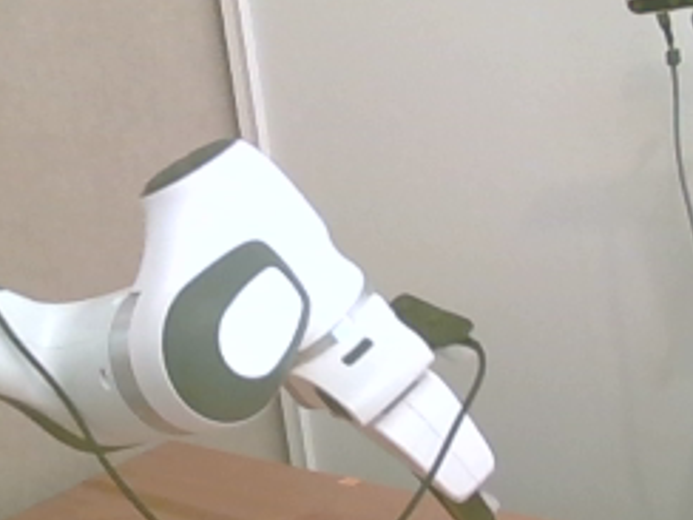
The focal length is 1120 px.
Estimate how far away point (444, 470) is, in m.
0.679
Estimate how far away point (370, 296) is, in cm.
71.2
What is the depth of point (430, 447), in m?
0.674
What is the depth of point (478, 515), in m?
0.801
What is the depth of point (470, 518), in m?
0.798
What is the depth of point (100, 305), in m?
0.677
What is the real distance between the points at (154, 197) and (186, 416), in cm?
13.6
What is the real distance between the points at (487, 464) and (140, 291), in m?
0.235
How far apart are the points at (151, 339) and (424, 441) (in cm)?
17.7
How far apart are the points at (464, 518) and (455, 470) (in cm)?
12.5
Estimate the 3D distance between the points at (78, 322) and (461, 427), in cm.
24.2
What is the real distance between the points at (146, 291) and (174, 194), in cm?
6.1
